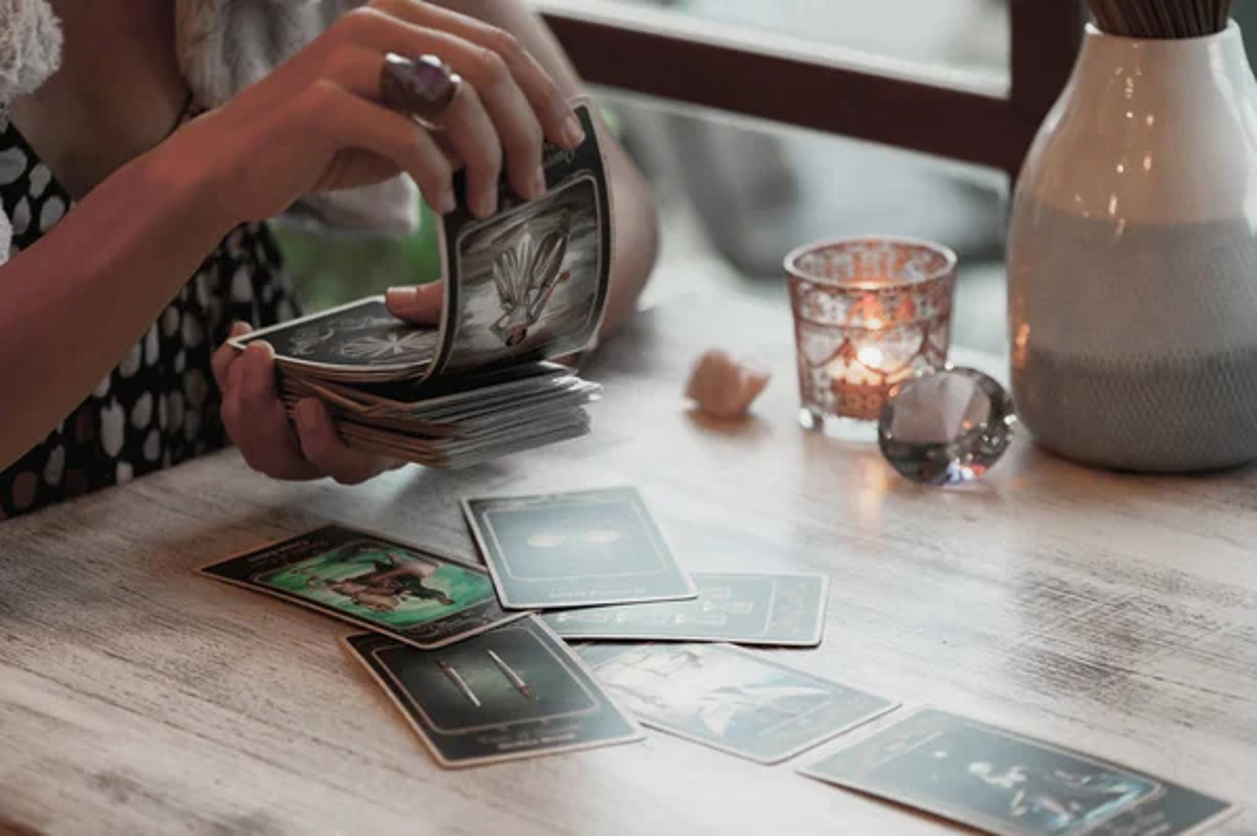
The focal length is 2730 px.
| viewer distance to the deck of tarot cards @ (476, 336) (m) | 0.942 |
| range offset the glass candle holder @ (866, 323) behind the ring with stone @ (417, 86) (m) | 0.180 |
| distance camera to the tarot card @ (373, 585) (m) | 0.942 |
| pixel (1098, 493) depth estimate (m) | 0.996 |
| the glass candle holder @ (866, 323) → the tarot card @ (373, 585) length (m) | 0.232 |
| line length the deck of tarot cards @ (476, 336) to the ring with stone @ (417, 86) (m) | 0.104 |
| depth margin pixel (95, 36) over pixel (168, 629) (m) | 0.212 |
| measured depth of pixel (1232, 514) (m) | 0.973 |
